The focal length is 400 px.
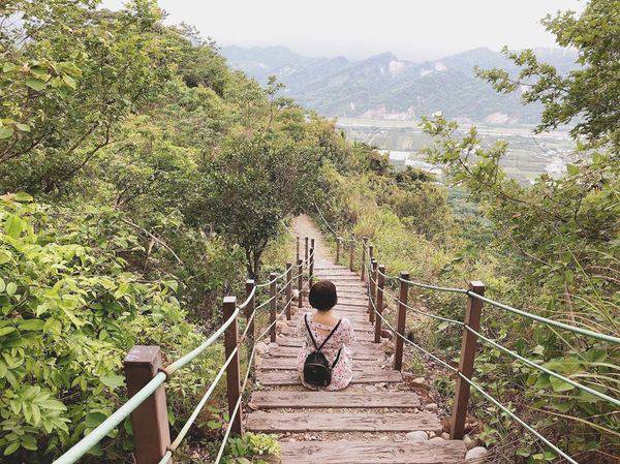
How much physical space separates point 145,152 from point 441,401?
7577mm

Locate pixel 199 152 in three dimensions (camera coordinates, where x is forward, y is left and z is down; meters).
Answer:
(10.46, 2.87, -2.08)

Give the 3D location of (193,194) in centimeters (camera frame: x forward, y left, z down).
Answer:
(772, 224, -72)

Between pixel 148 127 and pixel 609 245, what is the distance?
36.3ft

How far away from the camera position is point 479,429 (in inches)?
120

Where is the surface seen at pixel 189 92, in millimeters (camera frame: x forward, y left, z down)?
(20328, 6110, -7080)

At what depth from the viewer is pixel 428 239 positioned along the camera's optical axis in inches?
772

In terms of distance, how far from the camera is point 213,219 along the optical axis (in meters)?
8.34

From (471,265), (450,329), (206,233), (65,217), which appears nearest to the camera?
(65,217)

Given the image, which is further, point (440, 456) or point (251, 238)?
point (251, 238)

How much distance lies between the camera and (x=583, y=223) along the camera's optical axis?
10.8 feet

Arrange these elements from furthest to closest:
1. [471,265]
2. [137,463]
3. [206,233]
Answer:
1. [471,265]
2. [206,233]
3. [137,463]

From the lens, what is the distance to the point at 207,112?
782 inches

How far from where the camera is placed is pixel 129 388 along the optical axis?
4.12 feet

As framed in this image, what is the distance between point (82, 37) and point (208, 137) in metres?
11.1

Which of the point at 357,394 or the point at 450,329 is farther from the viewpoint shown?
the point at 450,329

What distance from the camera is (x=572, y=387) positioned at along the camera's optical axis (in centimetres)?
177

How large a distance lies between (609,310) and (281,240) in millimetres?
11844

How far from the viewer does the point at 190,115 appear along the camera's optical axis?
687 inches

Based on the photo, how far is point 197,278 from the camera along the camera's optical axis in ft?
21.4

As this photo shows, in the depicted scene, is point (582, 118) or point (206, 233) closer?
point (582, 118)

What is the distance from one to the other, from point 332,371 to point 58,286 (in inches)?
117

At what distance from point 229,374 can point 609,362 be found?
2.25 metres
